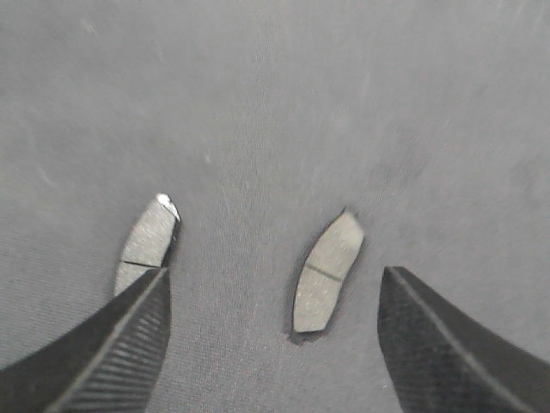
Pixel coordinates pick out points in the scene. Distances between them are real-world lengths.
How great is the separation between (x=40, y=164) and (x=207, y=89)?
16.2cm

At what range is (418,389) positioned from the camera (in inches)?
3.58

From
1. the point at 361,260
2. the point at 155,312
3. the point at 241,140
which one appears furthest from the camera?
the point at 241,140

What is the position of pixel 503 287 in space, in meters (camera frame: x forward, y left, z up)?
(0.347, -0.186, -0.077)

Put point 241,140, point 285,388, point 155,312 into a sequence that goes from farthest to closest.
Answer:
point 241,140 → point 285,388 → point 155,312

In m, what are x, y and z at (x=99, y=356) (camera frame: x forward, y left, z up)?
(0.076, 0.031, -0.029)

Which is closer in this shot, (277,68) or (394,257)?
(394,257)

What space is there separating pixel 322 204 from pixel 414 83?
147mm

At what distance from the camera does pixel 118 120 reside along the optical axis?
1.279 feet

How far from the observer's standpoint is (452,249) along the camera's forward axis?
1.166ft

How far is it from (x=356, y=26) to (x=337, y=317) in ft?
0.901

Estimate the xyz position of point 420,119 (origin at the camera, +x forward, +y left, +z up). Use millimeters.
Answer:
(389, -134, 67)

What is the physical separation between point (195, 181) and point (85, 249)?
0.350 feet

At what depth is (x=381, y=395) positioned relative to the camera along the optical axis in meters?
0.325

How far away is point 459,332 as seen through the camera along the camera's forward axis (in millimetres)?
84

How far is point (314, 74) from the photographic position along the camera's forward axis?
402mm

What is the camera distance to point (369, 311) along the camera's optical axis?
1.122 ft

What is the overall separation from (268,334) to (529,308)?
210 mm

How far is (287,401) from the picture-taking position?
32.5 cm

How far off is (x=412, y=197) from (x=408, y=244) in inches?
1.65

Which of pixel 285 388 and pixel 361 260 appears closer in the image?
pixel 285 388

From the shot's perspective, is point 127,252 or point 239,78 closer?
point 127,252

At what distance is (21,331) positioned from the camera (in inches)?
13.37
